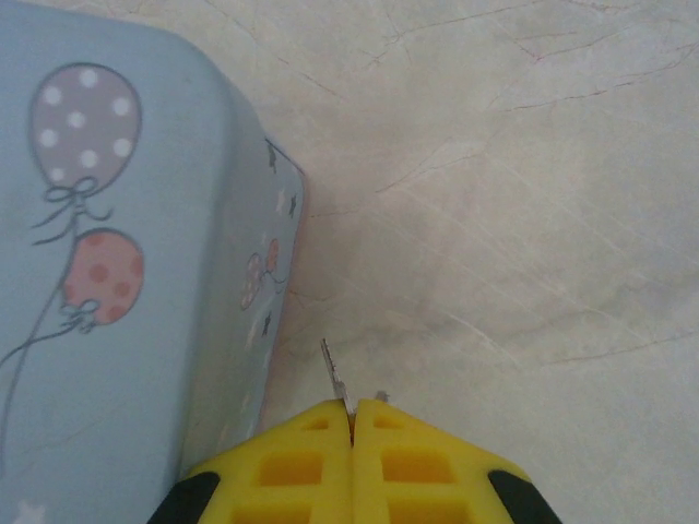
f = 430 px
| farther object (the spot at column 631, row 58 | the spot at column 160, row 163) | the spot at column 631, row 58 |
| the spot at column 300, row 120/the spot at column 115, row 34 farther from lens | the spot at column 300, row 120 |
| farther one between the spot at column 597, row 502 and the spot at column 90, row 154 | the spot at column 597, row 502 |
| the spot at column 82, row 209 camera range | 63 millimetres |
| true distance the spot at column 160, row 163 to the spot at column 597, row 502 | 151 millimetres |
